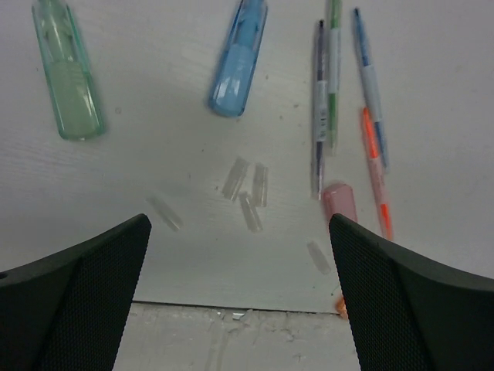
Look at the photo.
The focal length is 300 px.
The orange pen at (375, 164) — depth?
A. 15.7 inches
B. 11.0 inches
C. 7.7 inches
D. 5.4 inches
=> B.
